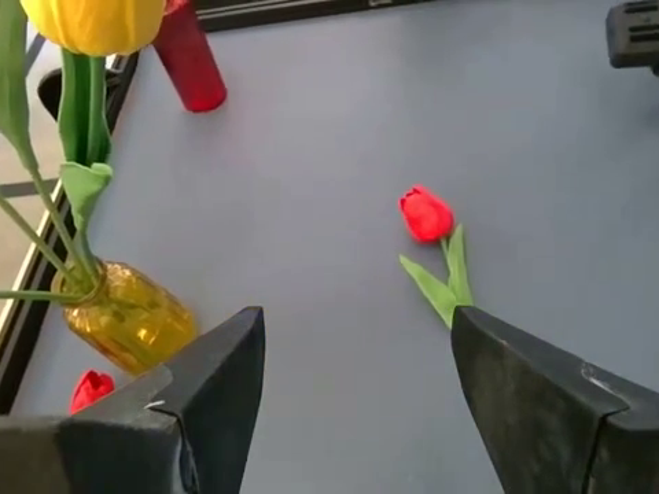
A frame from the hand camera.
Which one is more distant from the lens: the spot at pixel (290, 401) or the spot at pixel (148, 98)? The spot at pixel (148, 98)
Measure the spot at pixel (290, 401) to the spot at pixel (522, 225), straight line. Approx. 23.0 centimetres
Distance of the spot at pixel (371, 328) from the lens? Approx. 33.6 centimetres
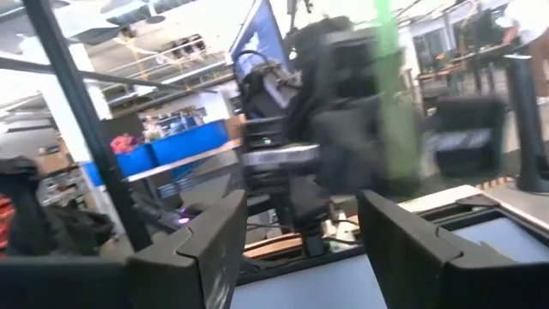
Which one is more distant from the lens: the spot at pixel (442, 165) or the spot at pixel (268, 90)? The spot at pixel (268, 90)
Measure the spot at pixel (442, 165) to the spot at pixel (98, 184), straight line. Approx. 249.9 centimetres
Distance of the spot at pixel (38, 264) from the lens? Approx. 3.6 centimetres
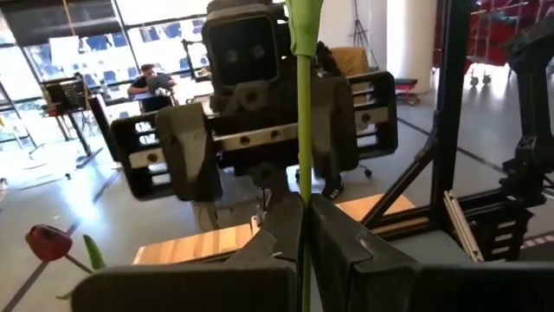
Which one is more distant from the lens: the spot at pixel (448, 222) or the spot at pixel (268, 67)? The spot at pixel (448, 222)
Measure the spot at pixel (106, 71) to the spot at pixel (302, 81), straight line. Approx. 472.8 centimetres
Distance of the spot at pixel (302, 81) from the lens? Approx. 9.6 centimetres
